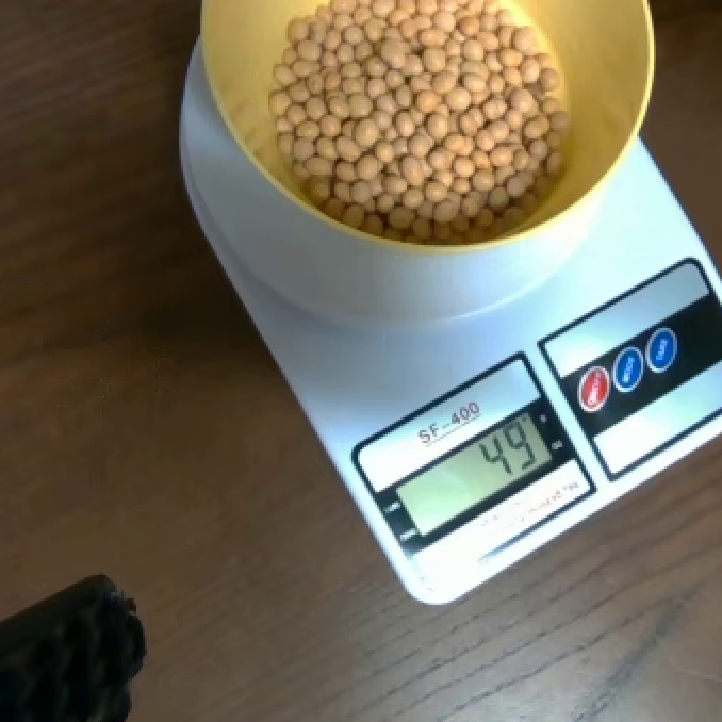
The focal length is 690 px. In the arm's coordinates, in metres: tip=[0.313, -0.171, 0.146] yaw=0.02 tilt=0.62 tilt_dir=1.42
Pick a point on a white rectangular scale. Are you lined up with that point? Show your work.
White rectangular scale: pixel (356, 375)
Spot straight below the gripper: (403, 550)
Error right in the picture ≈ -0.017 m
Error up in the picture ≈ 0.057 m
Picture right, in the arm's axes = (cos(yaw), sin(yaw)) = (cos(0.02), sin(0.02)) = (1.000, 0.020)
Picture up, in the arm's axes = (-sin(yaw), cos(yaw)) = (-0.020, 1.000)
Move = error right × picture right + error up × picture up = -0.017 × (1.000, 0.020) + 0.057 × (-0.020, 1.000) = (-0.018, 0.057) m
New position = tip + move = (0.313, -0.171) + (-0.018, 0.057) = (0.295, -0.114) m
Length of the move = √((-0.018)² + 0.057²) = 0.060 m
Lined up (within 0.02 m)? 0.060 ≥ 0.02, so no
